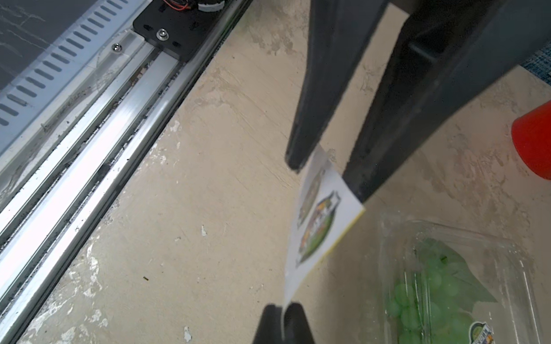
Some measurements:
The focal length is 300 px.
In camera coordinates, the point at 13,198 has a depth of 10 inches.
The scene depth at the point at 188,75 is 14 inches.
The distance from the camera to the point at 80,27 is 13 inches.
Between the point at 135,41 and the point at 158,212, the one lying at greater depth is the point at 135,41.
